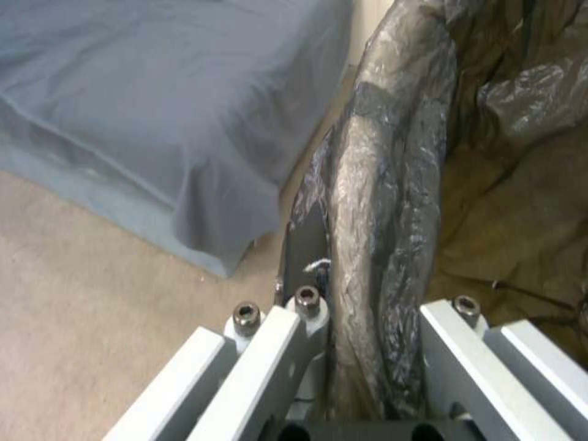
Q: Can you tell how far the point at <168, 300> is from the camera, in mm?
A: 648
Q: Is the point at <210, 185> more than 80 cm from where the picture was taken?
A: no
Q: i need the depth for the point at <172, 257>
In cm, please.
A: 70.7
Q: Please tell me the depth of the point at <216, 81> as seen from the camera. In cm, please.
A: 50.6
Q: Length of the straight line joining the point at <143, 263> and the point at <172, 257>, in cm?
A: 7.2
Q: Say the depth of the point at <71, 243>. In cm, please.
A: 76.7
